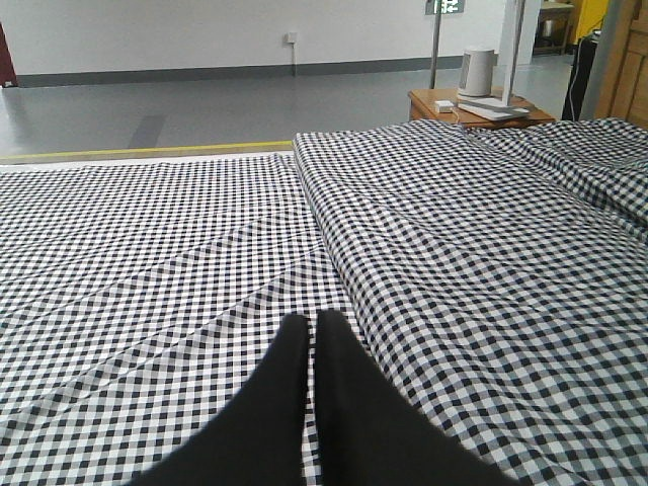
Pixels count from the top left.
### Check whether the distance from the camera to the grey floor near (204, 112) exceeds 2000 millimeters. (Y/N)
Y.

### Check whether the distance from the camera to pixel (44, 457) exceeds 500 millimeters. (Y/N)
Y.

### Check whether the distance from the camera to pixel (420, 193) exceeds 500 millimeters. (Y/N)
Y.

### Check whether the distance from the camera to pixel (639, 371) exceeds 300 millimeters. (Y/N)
Y.

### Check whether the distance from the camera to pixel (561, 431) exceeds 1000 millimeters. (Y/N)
N.

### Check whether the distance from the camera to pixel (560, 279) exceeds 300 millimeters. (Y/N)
Y.

